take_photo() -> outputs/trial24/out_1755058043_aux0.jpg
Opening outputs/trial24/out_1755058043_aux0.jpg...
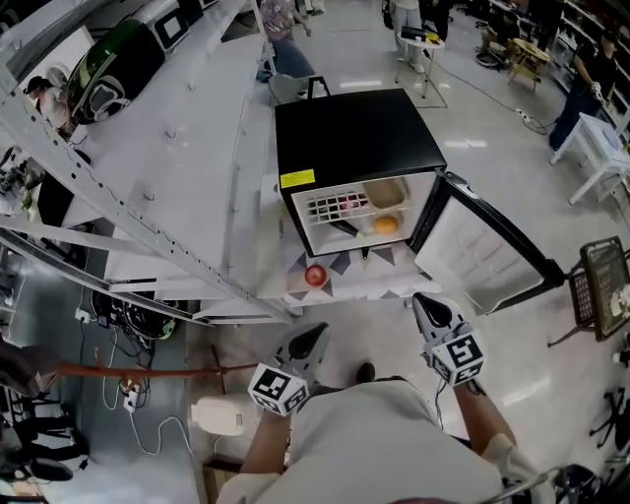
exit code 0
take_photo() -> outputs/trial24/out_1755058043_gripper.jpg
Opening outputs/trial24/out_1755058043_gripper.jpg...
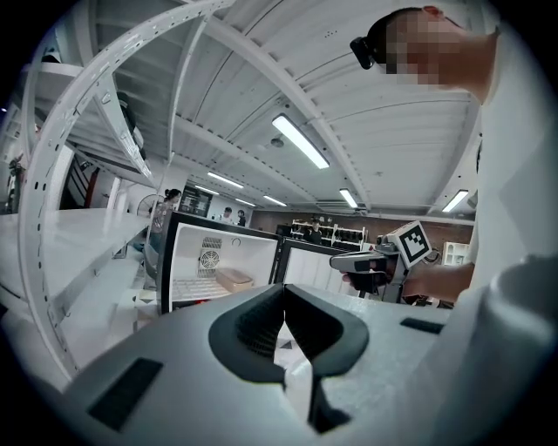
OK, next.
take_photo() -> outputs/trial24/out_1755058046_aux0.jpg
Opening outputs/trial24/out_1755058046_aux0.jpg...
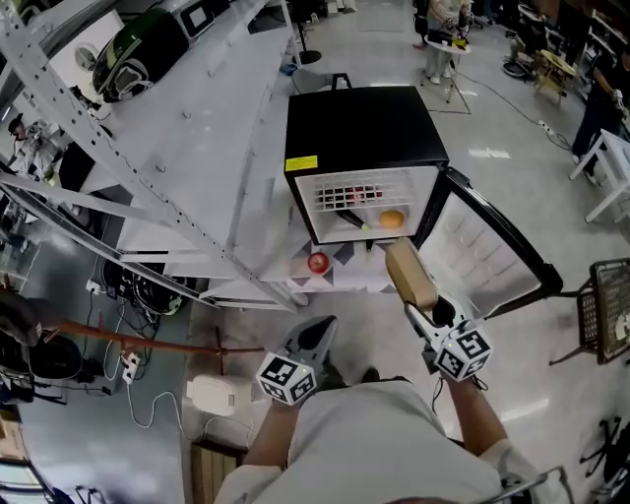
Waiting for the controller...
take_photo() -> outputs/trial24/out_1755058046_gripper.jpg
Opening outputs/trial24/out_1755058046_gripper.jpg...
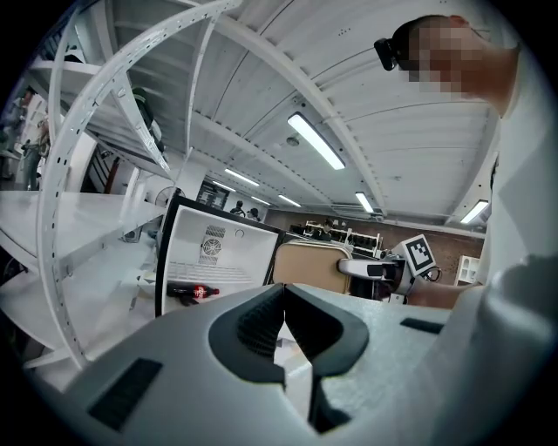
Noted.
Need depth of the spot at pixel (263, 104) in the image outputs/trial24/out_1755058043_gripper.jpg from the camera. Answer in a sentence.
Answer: The picture puts the spot at pixel (263, 104) in the image outputs/trial24/out_1755058043_gripper.jpg at a depth of 1.48 m.
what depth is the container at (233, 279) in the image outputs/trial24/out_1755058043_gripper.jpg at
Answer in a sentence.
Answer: The camera sees the container at (233, 279) in the image outputs/trial24/out_1755058043_gripper.jpg at a depth of 0.50 m.
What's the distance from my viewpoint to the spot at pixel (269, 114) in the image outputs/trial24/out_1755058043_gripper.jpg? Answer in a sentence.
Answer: Measured from the camera, the spot at pixel (269, 114) in the image outputs/trial24/out_1755058043_gripper.jpg is 1.65 m away.
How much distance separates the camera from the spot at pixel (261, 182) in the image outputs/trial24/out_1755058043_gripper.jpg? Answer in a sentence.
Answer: The range from the camera to the spot at pixel (261, 182) in the image outputs/trial24/out_1755058043_gripper.jpg is 4.42 m.
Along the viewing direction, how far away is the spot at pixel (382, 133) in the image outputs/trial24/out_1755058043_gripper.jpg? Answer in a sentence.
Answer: Judging by eye, the spot at pixel (382, 133) in the image outputs/trial24/out_1755058043_gripper.jpg is 1.40 m from the camera.
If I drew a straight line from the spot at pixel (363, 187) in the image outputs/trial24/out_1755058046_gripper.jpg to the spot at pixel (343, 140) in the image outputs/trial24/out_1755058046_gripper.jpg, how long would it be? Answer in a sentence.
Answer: The spot at pixel (343, 140) in the image outputs/trial24/out_1755058046_gripper.jpg lies at a distance from the spot at pixel (363, 187) in the image outputs/trial24/out_1755058046_gripper.jpg of about 1.86 m.
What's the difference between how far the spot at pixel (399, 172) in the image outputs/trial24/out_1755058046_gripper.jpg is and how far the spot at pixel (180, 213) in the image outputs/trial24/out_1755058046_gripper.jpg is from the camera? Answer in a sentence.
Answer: From the camera, the spot at pixel (399, 172) in the image outputs/trial24/out_1755058046_gripper.jpg is more distant than the spot at pixel (180, 213) in the image outputs/trial24/out_1755058046_gripper.jpg by 1.60 m.
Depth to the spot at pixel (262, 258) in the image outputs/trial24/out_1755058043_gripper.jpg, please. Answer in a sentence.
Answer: The spot at pixel (262, 258) in the image outputs/trial24/out_1755058043_gripper.jpg has a depth from the camera of 0.58 m.
